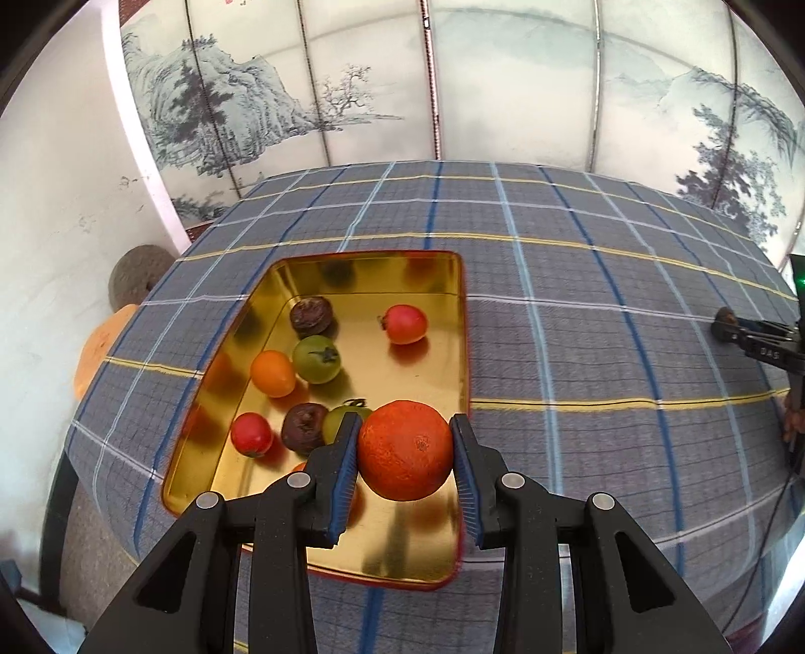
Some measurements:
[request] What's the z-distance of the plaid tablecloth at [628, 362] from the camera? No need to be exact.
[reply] 8 in
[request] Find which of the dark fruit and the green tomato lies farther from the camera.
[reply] the dark fruit
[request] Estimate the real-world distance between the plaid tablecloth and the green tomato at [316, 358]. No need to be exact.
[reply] 10 in
